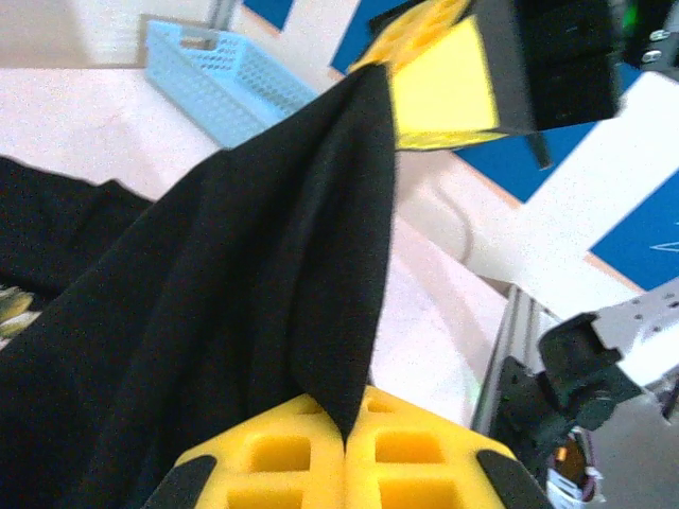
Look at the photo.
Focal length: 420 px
How far does the camera sit from the point at (0, 220)? -> The depth is 0.346 metres.
Can you estimate how far the cloth at (266, 244) is from the point at (31, 87)? -> Somewhere around 0.578 metres.
What is the depth value of the cloth at (266, 244)? -> The camera is 0.113 metres from the cloth at (266, 244).
